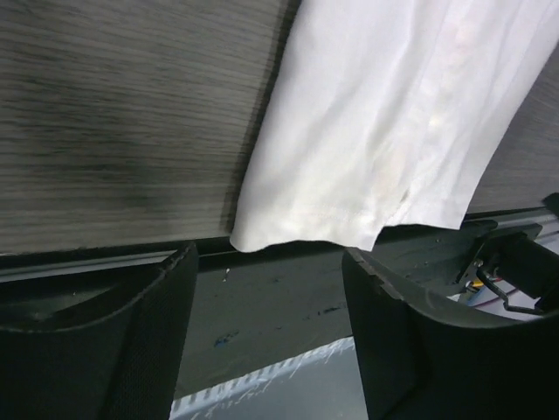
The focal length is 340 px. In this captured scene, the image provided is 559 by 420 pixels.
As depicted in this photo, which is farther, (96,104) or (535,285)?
(535,285)

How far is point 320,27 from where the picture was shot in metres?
0.138

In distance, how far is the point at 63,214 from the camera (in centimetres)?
12.6

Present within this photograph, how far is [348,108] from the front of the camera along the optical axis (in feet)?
0.555

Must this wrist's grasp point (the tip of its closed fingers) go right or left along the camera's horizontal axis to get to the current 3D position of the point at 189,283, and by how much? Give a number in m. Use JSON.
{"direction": "left", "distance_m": 0.032}

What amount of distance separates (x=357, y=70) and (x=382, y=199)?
7.8 centimetres

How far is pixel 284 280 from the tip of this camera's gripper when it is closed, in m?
0.078

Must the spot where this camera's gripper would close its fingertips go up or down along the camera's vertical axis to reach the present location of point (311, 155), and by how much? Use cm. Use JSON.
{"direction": "up", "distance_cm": 4.6}

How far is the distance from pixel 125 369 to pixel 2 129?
0.273ft

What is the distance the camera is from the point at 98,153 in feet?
0.401

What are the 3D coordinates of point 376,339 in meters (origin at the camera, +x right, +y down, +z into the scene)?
(0.029, 0.038, 0.102)

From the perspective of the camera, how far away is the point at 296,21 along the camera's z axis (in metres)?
0.134

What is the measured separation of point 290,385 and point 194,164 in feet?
0.803

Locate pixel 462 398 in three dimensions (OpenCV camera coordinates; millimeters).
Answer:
(33, 34, 61)

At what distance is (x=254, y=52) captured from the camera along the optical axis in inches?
5.28

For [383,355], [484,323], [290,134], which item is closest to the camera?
[484,323]

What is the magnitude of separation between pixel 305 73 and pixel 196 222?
0.083 metres

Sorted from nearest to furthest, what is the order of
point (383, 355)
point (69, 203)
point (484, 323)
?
point (484, 323) < point (383, 355) < point (69, 203)

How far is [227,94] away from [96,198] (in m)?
0.065

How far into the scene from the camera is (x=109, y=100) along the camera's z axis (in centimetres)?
11.5

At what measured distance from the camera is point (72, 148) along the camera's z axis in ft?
0.383

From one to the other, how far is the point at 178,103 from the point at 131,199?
0.141 feet

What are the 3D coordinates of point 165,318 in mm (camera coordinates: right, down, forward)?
(-34, 32, 102)

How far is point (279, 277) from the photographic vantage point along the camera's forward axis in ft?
0.715

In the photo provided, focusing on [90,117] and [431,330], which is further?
[90,117]

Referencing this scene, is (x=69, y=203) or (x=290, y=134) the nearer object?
(x=69, y=203)

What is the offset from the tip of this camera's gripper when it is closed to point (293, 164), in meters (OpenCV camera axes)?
(0.010, -0.041, 0.016)
